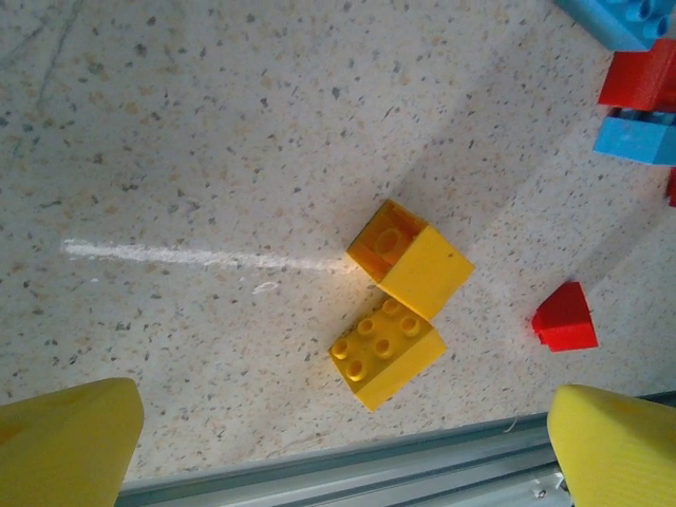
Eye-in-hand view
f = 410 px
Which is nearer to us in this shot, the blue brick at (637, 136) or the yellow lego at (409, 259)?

The yellow lego.

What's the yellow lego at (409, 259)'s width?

Approx. 1.2 inches.

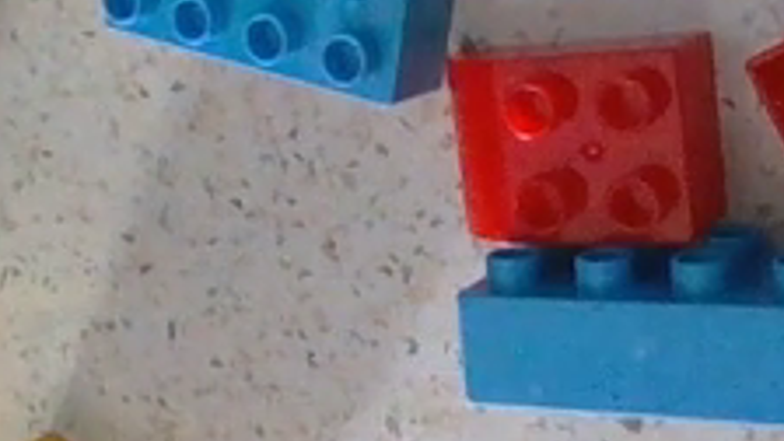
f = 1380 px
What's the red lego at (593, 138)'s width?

Approx. 1.8 inches.

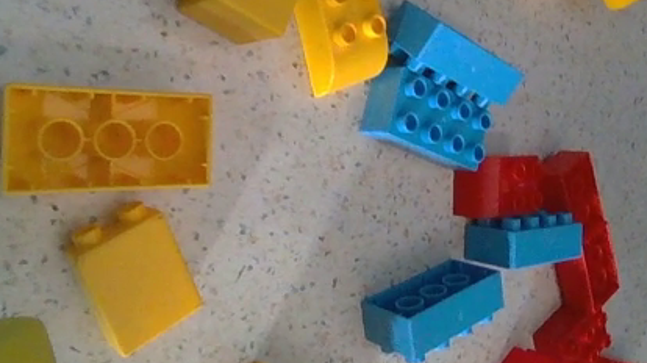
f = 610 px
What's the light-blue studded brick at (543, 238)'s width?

Approx. 1.0 inches.

